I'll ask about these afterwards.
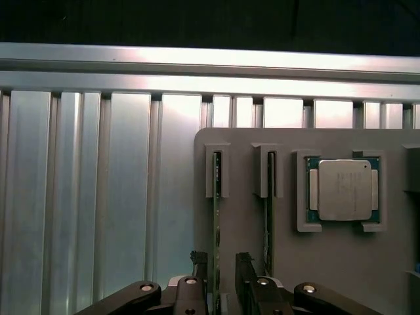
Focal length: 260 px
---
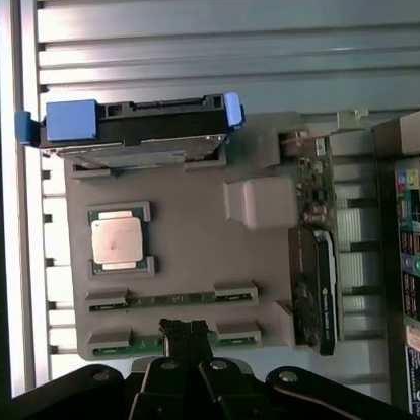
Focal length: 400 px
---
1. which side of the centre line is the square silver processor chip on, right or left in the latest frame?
Left.
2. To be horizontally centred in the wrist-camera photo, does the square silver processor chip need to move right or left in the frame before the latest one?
Left.
